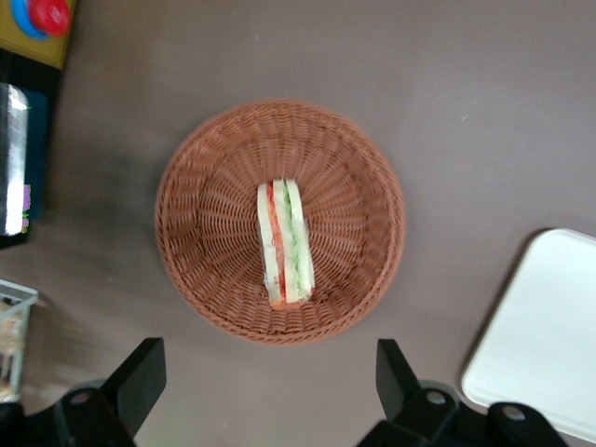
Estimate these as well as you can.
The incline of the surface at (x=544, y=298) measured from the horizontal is 0 degrees.
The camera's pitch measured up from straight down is 13 degrees.
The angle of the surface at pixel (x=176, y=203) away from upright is 34 degrees.
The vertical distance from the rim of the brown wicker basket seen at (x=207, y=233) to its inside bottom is 43 mm.
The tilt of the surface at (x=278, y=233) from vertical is 52 degrees.
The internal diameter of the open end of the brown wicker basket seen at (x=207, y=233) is 275 mm.
